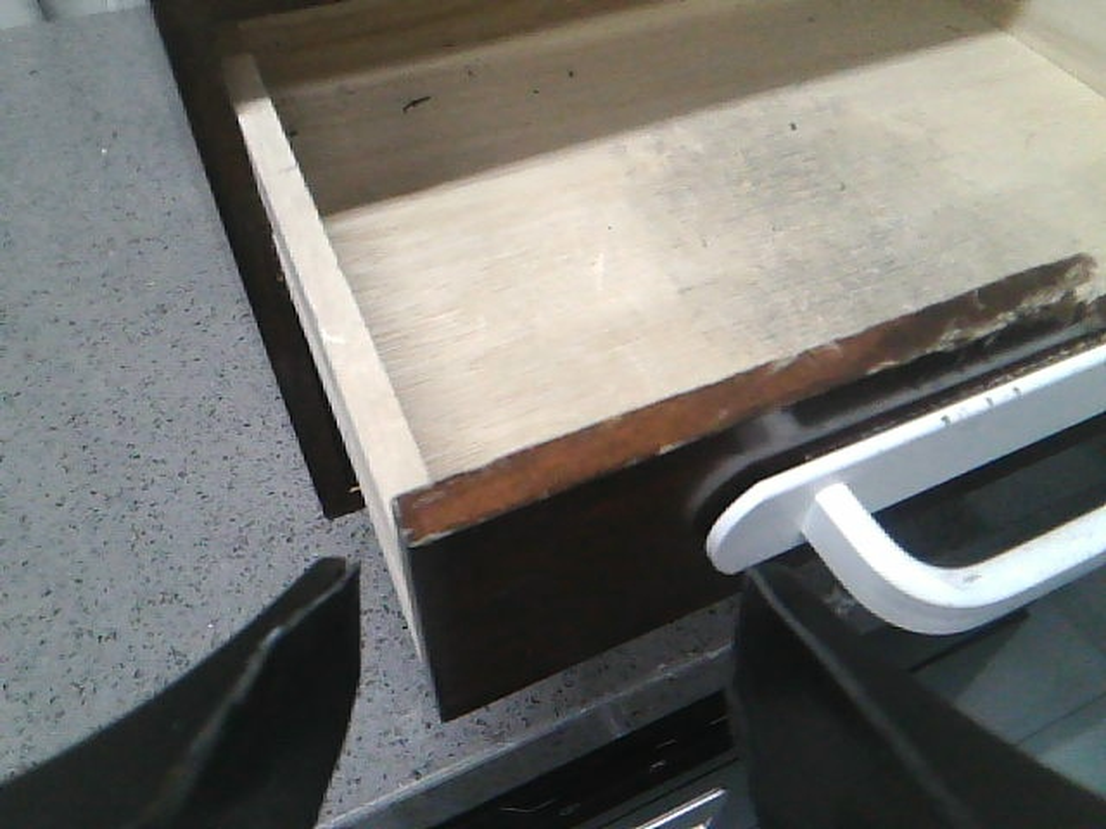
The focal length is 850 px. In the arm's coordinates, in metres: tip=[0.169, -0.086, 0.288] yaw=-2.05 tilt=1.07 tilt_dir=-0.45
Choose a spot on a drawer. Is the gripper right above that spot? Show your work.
Drawer: at (571, 553)
Going straight down, the gripper lands at: (552, 794)
Error right in the image ~ 0.003 m
Error up in the image ~ 0.022 m
Image right, in the arm's axes = (cos(yaw), sin(yaw)) = (cos(-2.05), sin(-2.05)) = (-0.461, -0.887)
Image up, in the arm's axes = (-sin(yaw), cos(yaw)) = (0.887, -0.461)
Move = error right * image right + error up * image up = 0.003 * (-0.461, -0.887) + 0.022 * (0.887, -0.461) = (0.018, -0.013) m
Target = tip + move = (0.169, -0.086) + (0.018, -0.013) = (0.187, -0.099) m
Distance to move = sqrt(0.018**2 + (-0.013)**2) = 0.022 m
Lined up (within 0.02 m)? 0.022 >= 0.02, so no
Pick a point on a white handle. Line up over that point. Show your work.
White handle: at (946, 593)
Going straight down, the gripper lands at: (552, 794)
Error right in the image ~ 0.067 m
Error up in the image ~ 0.018 m
Image right, in the arm's axes = (cos(yaw), sin(yaw)) = (cos(-2.05), sin(-2.05)) = (-0.461, -0.887)
Image up, in the arm's axes = (-sin(yaw), cos(yaw)) = (0.887, -0.461)
Move = error right * image right + error up * image up = 0.067 * (-0.461, -0.887) + 0.018 * (0.887, -0.461) = (-0.015, -0.068) m
Target = tip + move = (0.169, -0.086) + (-0.015, -0.068) = (0.154, -0.154) m
Distance to move = sqrt((-0.015)**2 + (-0.068)**2) = 0.070 m
Lined up before the move (within 0.02 m)? 0.070 >= 0.02, so no
